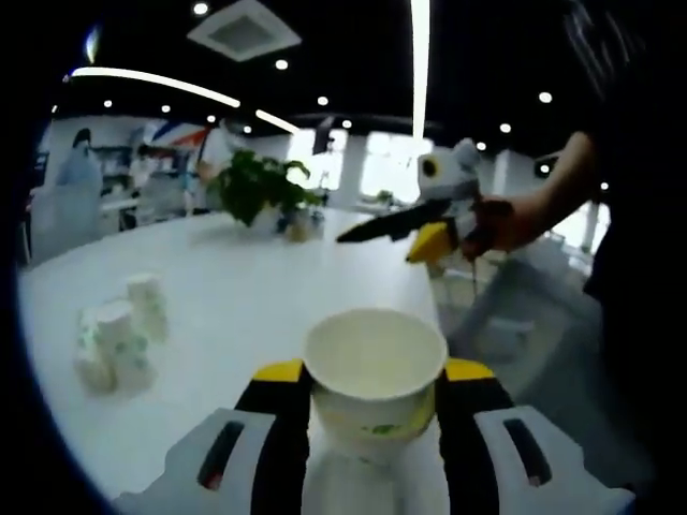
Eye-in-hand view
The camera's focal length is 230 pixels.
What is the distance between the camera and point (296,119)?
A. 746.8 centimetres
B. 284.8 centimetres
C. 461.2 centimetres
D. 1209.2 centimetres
C
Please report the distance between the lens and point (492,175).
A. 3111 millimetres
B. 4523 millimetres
B
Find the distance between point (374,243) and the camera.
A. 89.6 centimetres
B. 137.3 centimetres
A
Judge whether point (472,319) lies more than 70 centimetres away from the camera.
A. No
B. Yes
A
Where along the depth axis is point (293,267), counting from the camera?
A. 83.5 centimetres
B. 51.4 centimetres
B
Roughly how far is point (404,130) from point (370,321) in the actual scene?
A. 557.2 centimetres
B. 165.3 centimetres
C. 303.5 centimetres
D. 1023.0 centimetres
A
